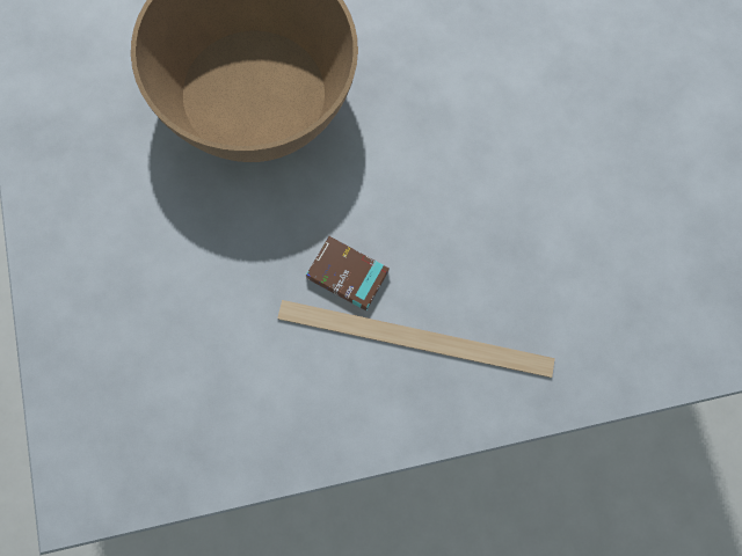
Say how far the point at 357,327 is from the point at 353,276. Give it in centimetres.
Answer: 4.5 centimeters
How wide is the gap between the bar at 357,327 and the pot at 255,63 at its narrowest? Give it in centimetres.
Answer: 12.2 centimeters
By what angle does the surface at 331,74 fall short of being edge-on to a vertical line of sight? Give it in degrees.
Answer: 23 deg
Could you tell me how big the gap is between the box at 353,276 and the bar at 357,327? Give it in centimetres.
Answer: 0.6 centimeters
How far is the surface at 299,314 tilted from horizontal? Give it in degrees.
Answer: 0 deg
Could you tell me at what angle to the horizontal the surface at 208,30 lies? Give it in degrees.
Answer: 66 deg
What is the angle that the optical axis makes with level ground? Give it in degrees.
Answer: 75 deg
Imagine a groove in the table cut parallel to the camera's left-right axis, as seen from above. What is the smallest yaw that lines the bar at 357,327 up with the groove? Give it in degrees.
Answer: 12 deg
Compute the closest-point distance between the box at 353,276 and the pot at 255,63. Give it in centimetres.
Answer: 7.9 centimeters
